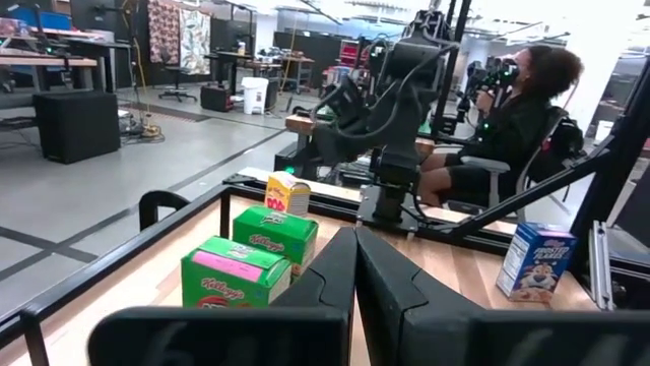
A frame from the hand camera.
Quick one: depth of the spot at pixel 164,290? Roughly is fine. Roughly 0.4m.
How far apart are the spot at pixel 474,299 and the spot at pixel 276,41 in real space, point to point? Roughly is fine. 5.1m or so.
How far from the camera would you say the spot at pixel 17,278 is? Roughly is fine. The camera is 1.6m from the spot at pixel 17,278.
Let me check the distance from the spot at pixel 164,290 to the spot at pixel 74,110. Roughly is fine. ~3.3m
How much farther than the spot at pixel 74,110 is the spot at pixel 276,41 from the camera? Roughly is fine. Depth difference is 2.1m.
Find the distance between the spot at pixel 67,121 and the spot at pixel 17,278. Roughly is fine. Just about 1.8m.
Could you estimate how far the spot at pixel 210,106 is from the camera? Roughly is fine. Its depth is about 5.5m.
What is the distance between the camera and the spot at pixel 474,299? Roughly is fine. Depth: 0.5m.
